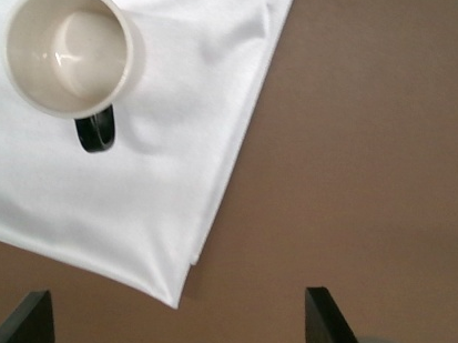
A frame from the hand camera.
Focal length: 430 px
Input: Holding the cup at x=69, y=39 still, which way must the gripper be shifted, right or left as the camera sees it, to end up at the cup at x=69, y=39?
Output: Left.
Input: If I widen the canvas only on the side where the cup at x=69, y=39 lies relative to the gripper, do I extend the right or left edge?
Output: Left.
